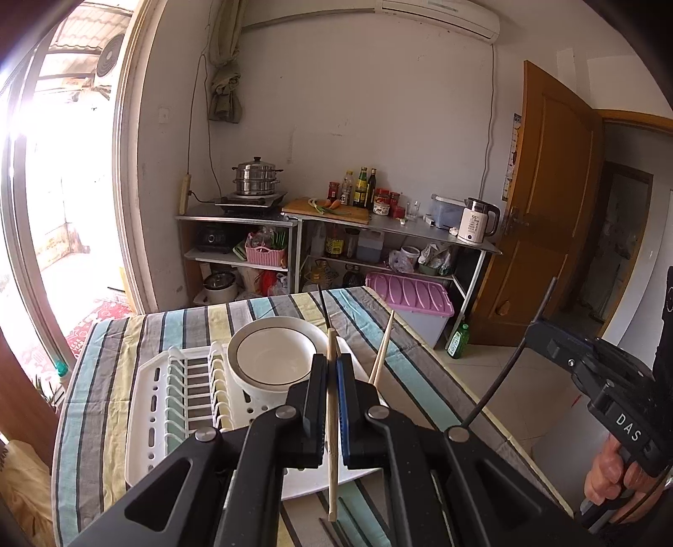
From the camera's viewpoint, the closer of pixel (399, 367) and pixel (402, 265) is pixel (399, 367).
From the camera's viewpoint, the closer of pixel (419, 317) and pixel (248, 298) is pixel (419, 317).
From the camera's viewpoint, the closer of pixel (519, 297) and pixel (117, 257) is pixel (117, 257).
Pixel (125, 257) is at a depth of 1.04 metres.
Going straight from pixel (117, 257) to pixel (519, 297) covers 2.51 metres.
